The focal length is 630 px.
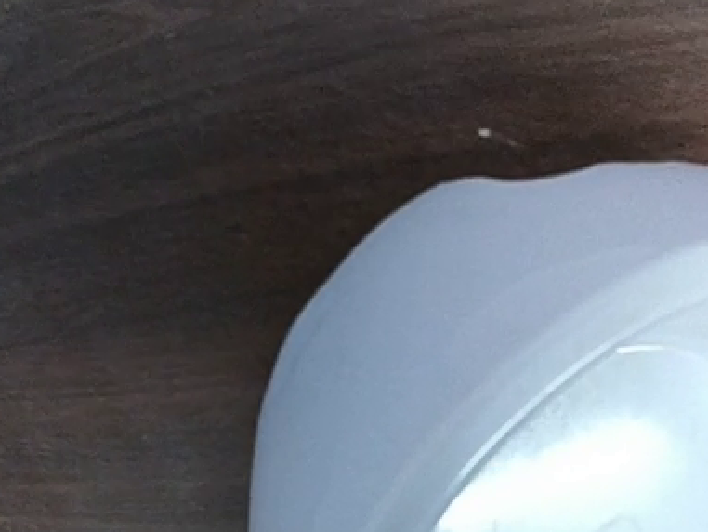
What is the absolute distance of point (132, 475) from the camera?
174 mm

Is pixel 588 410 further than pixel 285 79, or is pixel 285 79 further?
pixel 285 79

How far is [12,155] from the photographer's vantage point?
0.179 meters

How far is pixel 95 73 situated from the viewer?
0.175 meters

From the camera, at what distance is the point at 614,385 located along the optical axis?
4.90 inches

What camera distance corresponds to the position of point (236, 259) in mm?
170

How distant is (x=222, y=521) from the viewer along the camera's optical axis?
171mm

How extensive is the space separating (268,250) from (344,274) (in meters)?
0.023

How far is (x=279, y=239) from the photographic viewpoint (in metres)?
0.169

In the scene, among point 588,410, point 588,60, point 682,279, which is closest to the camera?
point 682,279

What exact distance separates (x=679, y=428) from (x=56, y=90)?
0.197 m

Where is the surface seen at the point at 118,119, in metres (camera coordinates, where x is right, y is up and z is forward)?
(-0.070, 0.044, 0.174)

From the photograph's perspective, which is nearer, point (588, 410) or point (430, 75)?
point (588, 410)

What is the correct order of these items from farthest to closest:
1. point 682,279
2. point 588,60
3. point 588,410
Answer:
point 588,60 → point 588,410 → point 682,279

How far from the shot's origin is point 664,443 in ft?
0.409

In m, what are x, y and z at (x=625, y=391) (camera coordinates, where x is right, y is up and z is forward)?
(0.059, -0.026, 0.124)

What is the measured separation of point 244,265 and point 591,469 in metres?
0.104

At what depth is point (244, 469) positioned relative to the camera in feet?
0.556

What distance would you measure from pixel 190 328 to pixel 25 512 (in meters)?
0.091

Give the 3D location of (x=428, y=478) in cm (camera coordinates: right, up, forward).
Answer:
(0.9, -2.5, 7.0)

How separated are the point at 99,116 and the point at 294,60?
0.202ft

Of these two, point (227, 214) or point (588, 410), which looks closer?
point (588, 410)

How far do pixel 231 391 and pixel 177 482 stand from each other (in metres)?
0.034
